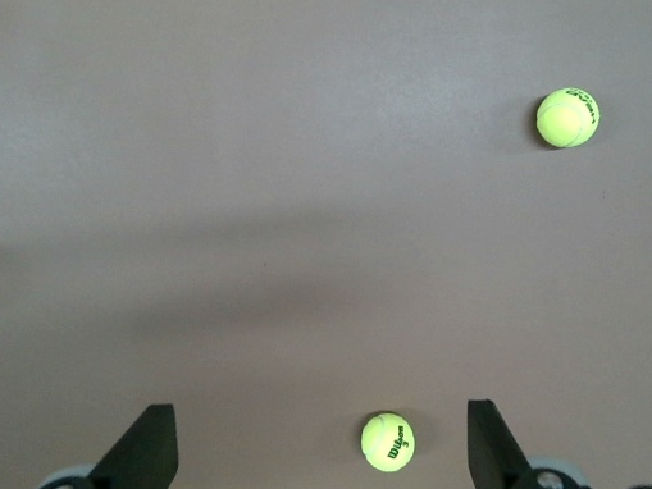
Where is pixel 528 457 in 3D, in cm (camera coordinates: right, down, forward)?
(27.9, 29.4, 67.2)

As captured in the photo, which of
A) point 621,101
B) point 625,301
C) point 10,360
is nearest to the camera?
point 621,101

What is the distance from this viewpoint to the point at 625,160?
587 mm

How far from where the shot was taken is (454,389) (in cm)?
65.7

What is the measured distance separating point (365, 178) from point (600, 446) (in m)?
0.489

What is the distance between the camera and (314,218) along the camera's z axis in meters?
0.621

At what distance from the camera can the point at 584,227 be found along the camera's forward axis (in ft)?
1.987

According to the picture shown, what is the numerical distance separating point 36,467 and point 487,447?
771 mm

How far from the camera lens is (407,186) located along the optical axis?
60.7 centimetres

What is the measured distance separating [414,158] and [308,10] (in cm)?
21.4

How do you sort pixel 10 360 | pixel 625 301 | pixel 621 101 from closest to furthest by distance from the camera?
pixel 621 101 → pixel 625 301 → pixel 10 360

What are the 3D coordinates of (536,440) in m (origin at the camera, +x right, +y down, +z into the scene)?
(0.287, 0.269, 0.666)

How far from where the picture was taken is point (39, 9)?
58.8 cm

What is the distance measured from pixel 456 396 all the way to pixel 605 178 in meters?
0.340

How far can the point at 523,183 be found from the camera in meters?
0.599

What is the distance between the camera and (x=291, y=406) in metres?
0.672

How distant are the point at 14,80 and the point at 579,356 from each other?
31.07 inches

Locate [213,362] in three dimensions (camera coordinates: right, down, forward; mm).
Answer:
(-147, 155, 665)

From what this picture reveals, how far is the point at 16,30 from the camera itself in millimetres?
594

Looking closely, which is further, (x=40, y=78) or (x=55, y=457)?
(x=55, y=457)

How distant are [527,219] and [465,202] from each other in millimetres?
81

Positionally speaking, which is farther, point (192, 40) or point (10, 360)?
point (10, 360)
